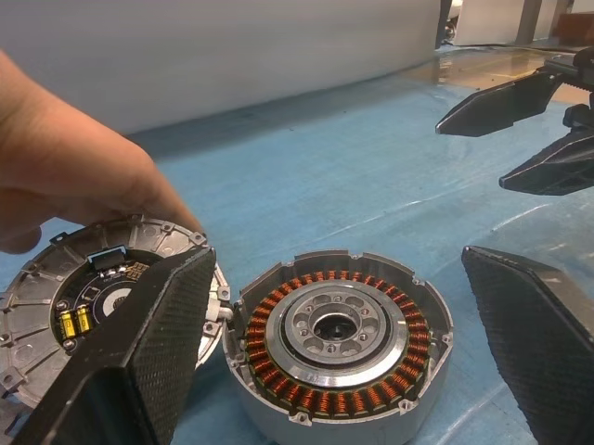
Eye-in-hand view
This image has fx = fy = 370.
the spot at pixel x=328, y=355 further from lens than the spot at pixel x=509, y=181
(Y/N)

N

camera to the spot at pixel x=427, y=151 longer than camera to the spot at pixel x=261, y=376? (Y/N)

Y

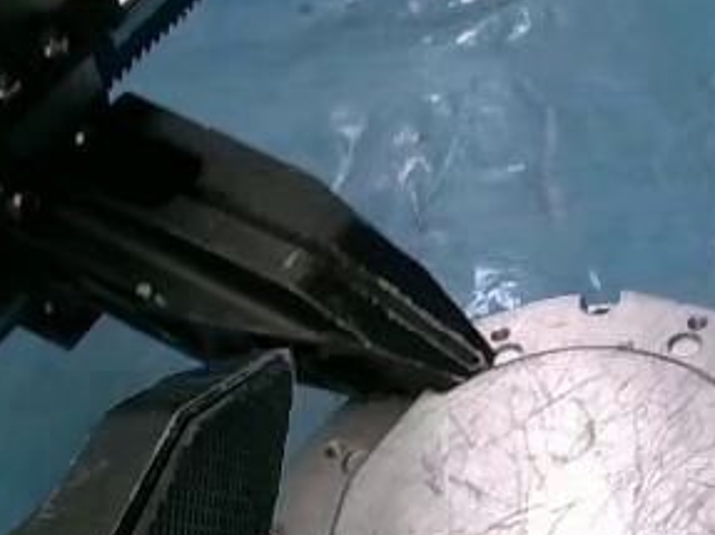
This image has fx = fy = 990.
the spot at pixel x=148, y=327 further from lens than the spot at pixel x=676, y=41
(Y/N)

N

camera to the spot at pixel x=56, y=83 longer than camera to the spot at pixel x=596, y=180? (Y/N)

N

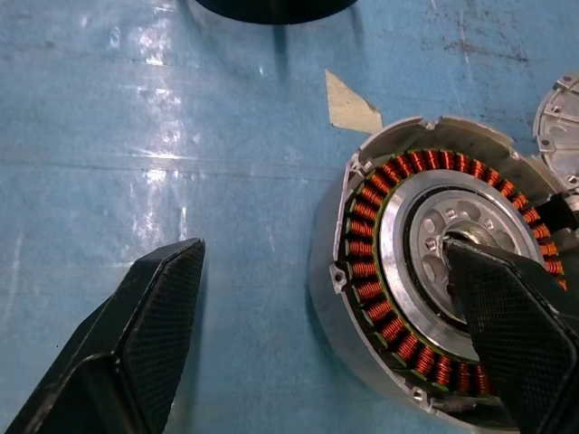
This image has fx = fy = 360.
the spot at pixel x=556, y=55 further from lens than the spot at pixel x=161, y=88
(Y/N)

Y

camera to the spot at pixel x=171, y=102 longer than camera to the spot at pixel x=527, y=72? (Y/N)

N

